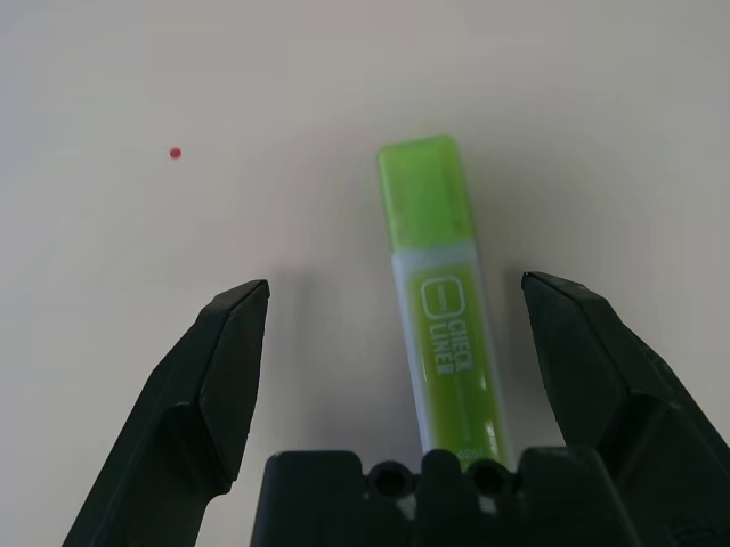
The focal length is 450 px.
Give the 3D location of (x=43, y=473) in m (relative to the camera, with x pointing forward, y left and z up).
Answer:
(0.147, 0.106, -0.066)

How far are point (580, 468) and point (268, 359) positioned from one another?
10.2 centimetres

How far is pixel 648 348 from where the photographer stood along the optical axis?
8.4 centimetres

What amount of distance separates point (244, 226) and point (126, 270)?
0.146 ft

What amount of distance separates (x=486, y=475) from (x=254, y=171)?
4.86 inches

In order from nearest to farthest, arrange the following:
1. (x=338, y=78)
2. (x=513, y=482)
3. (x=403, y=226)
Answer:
1. (x=513, y=482)
2. (x=403, y=226)
3. (x=338, y=78)

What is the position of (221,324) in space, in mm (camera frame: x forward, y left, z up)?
(95, 30, -10)

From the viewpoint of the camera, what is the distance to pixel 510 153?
0.14 metres

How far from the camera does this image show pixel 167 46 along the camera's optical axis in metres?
0.17

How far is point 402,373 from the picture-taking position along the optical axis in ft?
0.45

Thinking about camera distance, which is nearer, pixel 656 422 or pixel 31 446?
pixel 656 422

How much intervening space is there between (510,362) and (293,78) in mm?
120

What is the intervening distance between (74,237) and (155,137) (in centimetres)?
4.6

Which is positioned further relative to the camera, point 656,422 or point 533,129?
point 533,129

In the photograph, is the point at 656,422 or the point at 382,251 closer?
the point at 656,422

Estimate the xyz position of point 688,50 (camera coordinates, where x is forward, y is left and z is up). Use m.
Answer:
(0.139, -0.100, 0.070)

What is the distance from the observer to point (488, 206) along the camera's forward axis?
0.14 metres

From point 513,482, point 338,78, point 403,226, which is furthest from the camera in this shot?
point 338,78

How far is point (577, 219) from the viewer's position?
0.14 m

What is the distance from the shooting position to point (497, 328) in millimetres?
136

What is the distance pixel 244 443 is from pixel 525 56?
14.3 centimetres

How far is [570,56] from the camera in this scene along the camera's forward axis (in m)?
0.14

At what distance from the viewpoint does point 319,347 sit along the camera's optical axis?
142mm
